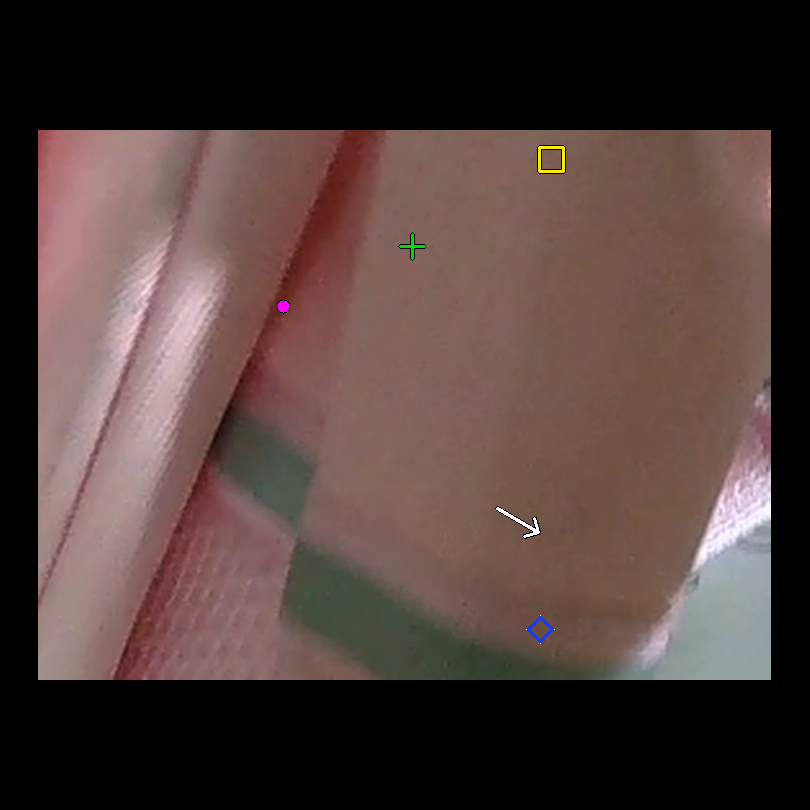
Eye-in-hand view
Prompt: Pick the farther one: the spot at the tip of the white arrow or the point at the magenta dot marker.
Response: point at the magenta dot marker

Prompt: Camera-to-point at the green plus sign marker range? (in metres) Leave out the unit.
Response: 0.102

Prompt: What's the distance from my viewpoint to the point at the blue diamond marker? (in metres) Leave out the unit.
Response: 0.097

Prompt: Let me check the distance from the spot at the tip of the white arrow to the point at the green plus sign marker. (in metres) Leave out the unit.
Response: 0.031

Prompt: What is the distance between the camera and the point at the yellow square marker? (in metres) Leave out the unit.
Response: 0.093

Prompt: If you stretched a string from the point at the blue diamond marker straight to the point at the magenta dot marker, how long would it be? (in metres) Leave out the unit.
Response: 0.050

